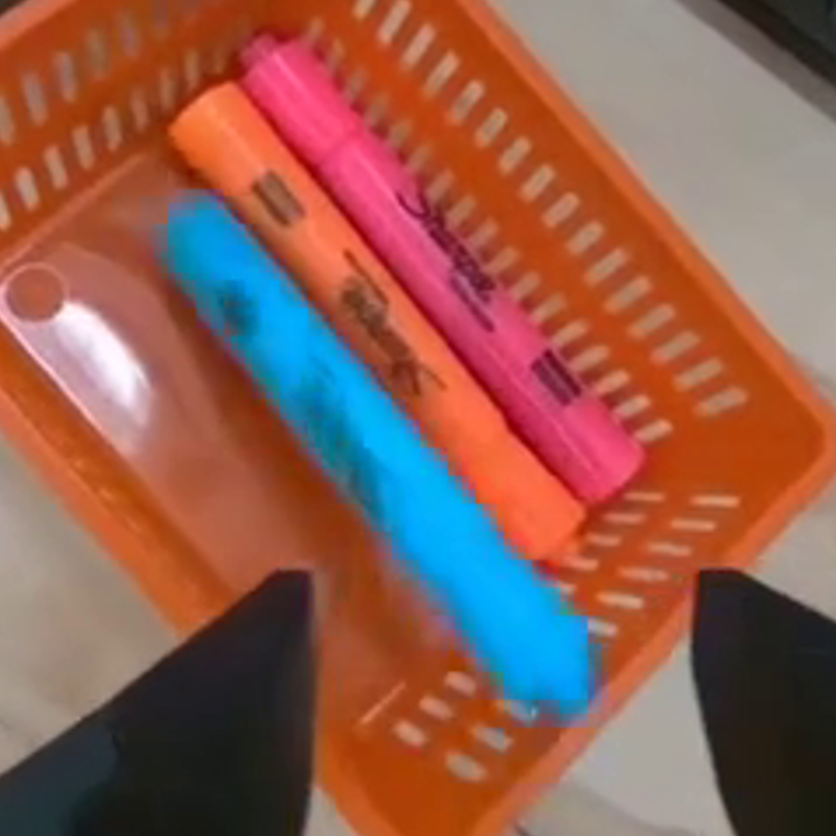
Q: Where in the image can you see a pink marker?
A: (445, 285)
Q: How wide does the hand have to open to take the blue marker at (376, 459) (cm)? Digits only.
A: 1.8
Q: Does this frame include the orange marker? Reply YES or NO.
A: YES
